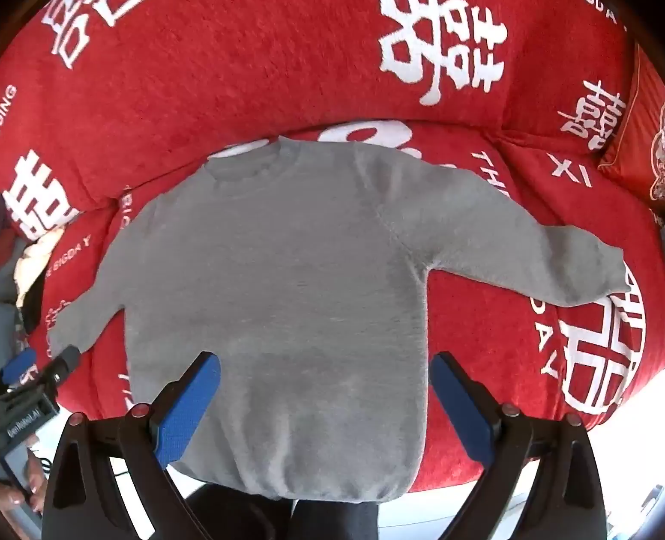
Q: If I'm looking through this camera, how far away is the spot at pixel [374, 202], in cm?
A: 28.5 cm.
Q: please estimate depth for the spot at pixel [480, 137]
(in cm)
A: 30.1 cm.
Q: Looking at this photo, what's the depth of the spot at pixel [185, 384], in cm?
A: 8.5 cm.
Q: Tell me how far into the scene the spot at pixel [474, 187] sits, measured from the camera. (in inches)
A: 10.6 in.
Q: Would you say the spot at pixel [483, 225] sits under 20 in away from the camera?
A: Yes.
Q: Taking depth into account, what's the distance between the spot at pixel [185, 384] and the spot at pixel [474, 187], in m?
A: 0.324 m.
